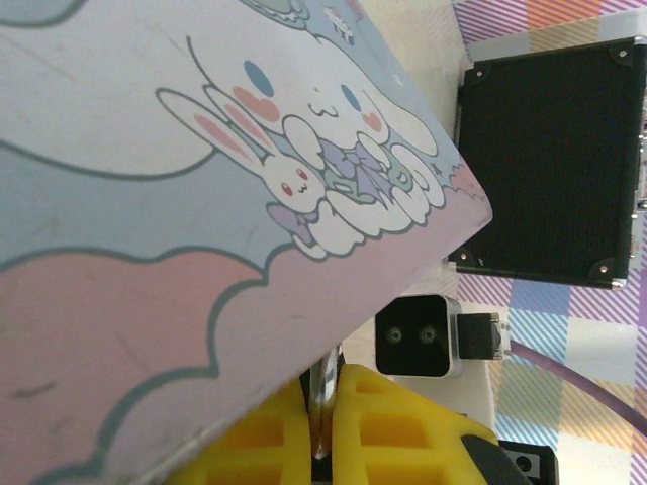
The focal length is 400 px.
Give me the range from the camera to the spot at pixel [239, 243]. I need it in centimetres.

The camera sees the spot at pixel [239, 243] at a depth of 6.6 centimetres.

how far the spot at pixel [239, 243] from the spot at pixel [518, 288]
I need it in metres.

A string stretched from the spot at pixel [239, 243] to the spot at pixel [518, 288] would measure 0.718 metres.

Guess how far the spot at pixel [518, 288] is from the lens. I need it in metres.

The distance between the lens and the spot at pixel [518, 288] is 0.682 metres.

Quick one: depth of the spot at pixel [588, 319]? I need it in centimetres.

The range from the camera to the spot at pixel [588, 319] is 61.9 centimetres.

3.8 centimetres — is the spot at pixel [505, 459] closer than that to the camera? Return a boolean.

False

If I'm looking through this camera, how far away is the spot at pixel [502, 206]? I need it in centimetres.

From the lens, the spot at pixel [502, 206] is about 52.8 centimetres away.

